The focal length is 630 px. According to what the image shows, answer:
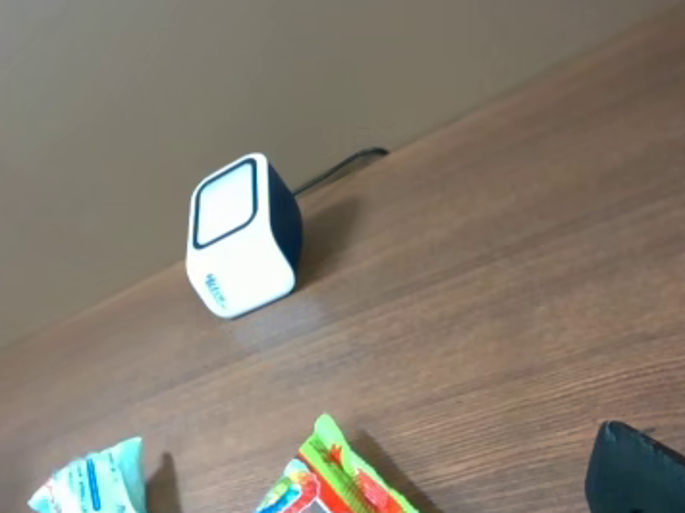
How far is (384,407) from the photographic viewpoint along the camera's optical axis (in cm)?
36.6

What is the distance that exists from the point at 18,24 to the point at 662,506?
648 millimetres

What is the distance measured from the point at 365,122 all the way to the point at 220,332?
0.244 m

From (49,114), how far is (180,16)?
0.186 m

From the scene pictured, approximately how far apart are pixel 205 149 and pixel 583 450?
471 mm

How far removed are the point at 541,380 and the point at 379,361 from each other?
0.108 meters

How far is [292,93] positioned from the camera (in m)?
0.593

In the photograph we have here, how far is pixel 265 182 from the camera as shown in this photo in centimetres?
53.2

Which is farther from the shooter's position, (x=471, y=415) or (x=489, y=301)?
(x=489, y=301)

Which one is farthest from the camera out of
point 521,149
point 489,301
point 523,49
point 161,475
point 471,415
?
point 523,49

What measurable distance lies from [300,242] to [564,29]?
293 millimetres

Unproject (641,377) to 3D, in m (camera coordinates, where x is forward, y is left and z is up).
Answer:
(0.295, -0.133, -0.054)

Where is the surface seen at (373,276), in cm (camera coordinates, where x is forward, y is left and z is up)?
(47.6, -2.2, -1.5)

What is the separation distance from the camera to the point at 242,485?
1.250ft

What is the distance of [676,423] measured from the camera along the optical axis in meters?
0.271

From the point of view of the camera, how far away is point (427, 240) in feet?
1.551

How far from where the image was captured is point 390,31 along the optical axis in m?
0.554

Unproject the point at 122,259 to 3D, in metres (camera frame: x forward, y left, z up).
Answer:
(0.728, 0.263, -0.004)

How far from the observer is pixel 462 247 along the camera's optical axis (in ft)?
1.457

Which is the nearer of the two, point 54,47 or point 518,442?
point 518,442

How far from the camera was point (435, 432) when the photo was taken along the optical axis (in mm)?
333

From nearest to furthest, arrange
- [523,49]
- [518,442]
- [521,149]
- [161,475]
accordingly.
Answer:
[518,442], [161,475], [521,149], [523,49]

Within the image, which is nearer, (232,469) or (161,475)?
(232,469)
